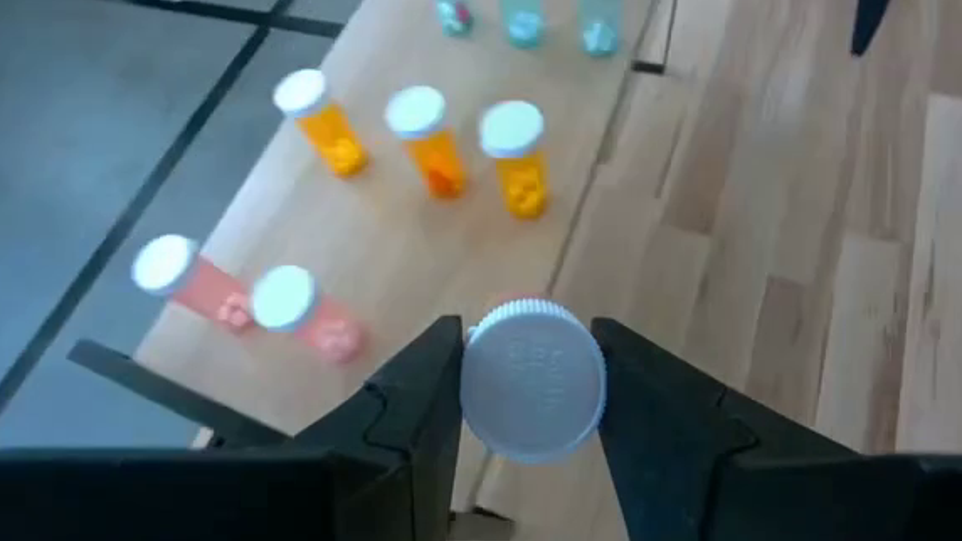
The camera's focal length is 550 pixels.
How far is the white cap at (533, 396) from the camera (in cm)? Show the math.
Actual size ≈ 2.8 cm
Endpoints: (533, 299), (533, 462)
Size in pixels = 462 - 299 = 163 px
Distance from the camera = focal length · actual size / size in pixels = 550 · 2.8 / 163 = 9.4 cm
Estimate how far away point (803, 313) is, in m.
0.373
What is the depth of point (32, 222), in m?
1.603
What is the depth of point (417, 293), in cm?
26.9
